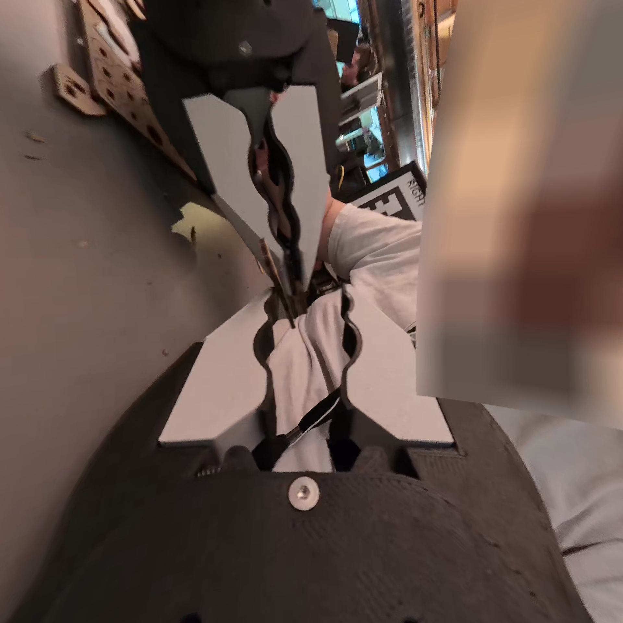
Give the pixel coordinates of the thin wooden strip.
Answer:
(274,279)

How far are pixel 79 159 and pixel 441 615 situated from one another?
15.9cm

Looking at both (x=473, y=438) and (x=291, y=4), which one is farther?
(x=291, y=4)

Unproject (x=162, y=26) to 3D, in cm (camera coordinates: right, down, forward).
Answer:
(-6.1, -11.7, 10.7)

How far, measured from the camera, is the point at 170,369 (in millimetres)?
83

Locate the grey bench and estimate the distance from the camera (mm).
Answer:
[84,269], 87 mm

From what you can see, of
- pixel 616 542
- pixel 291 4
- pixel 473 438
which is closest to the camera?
pixel 473 438

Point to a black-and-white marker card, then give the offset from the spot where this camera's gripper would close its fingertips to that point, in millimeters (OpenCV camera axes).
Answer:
(391, 199), offset (222, -298, 574)

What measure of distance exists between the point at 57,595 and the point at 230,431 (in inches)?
1.37

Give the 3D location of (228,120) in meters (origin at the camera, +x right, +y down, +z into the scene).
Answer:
(-0.038, -0.088, 0.121)

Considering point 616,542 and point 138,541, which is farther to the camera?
point 616,542

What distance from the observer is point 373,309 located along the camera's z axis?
0.111 meters

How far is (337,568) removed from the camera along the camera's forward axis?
0.135 feet

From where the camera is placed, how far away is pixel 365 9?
15.757 ft

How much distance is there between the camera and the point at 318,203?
0.139 meters

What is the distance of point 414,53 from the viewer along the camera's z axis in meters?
4.569

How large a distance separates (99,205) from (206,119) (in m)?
0.060

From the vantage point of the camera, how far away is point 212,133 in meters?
0.120

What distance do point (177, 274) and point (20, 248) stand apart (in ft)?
0.194

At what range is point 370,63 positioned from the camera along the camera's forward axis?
1472 mm
